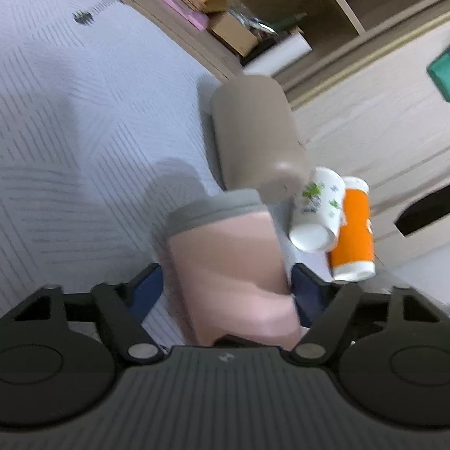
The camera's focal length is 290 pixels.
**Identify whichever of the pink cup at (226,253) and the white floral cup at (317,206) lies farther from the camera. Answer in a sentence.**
That would be the white floral cup.

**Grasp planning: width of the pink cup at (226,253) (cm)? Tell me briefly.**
Around 5.5 centimetres, I'd say.

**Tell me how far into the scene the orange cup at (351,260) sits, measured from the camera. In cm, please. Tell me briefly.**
Approximately 34.2 centimetres.

